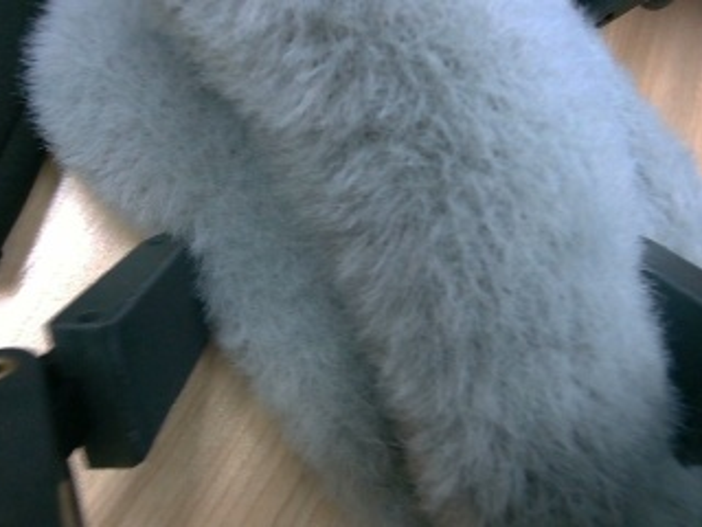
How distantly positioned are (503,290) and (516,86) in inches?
1.23

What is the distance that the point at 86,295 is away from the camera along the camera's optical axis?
0.071 m

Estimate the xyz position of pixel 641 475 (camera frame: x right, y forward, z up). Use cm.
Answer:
(4.3, 6.9, -3.1)

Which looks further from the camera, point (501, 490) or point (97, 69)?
point (97, 69)

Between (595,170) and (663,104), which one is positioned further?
(663,104)

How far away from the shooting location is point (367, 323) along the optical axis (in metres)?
0.074

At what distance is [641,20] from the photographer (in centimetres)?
18.0

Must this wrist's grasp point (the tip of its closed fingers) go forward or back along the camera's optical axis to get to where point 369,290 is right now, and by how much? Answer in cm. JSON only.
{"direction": "back", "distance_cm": 3.5}

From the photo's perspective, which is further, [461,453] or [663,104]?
[663,104]

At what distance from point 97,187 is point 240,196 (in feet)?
0.092

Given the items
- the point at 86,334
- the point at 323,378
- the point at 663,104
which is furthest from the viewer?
the point at 663,104

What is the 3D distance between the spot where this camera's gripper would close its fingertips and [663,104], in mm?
132

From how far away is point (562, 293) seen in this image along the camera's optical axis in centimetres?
6.9

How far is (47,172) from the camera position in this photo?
10.5 centimetres

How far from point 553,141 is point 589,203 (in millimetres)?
11

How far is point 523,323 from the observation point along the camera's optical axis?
0.068m

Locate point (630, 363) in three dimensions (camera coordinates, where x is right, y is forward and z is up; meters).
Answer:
(0.042, 0.070, -0.015)

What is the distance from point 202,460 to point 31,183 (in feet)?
0.224

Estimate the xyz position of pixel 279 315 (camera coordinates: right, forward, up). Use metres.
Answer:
(-0.013, 0.086, -0.009)

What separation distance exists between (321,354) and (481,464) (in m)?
0.032

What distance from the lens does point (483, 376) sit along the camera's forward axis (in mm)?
68

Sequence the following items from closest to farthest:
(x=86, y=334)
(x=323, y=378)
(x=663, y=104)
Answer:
(x=86, y=334)
(x=323, y=378)
(x=663, y=104)

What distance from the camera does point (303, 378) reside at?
0.085 metres

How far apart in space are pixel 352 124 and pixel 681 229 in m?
0.077

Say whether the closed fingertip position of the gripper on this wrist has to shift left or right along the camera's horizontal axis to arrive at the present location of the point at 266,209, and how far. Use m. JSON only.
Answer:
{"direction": "left", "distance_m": 0.022}

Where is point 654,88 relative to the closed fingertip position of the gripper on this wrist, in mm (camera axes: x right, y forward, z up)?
(103, 62, 59)

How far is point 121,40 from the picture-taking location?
3.45 inches
